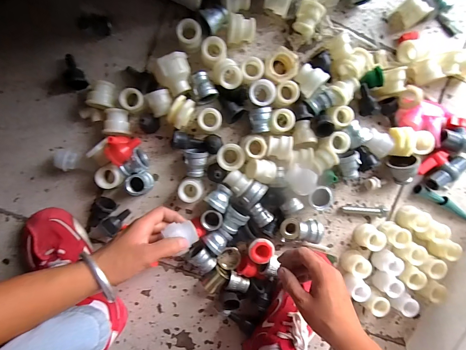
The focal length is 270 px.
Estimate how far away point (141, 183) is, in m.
0.42
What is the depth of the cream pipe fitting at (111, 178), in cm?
44.1
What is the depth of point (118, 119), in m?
0.41
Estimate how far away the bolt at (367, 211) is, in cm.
48.5
